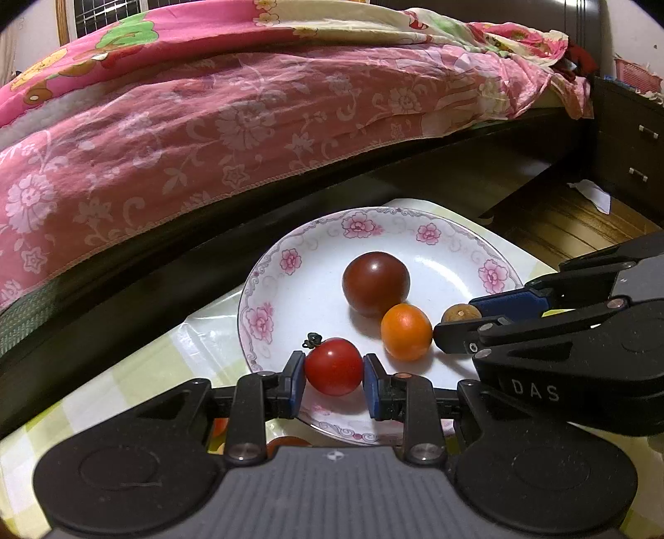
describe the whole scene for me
A black gripper is holding a small red tomato over a white plate with a pink floral rim, with other small round tomatoes or fruits on the plate and a second black gripper reaching in from the right. The plate sits on a pale checkered cloth next to a bed with pink floral bedding. A dark nightstand and wooden floor are visible in the background.
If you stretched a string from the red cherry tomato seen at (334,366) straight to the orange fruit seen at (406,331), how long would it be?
1.9 in.
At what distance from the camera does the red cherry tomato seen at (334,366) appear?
5.5 in.
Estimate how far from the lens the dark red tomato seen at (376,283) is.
7.2 in.
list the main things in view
two black grippers, floral plate, small tomatoes or fruits, checkered cloth, bed with pink bedding, dark nightstand
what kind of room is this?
a bedroom
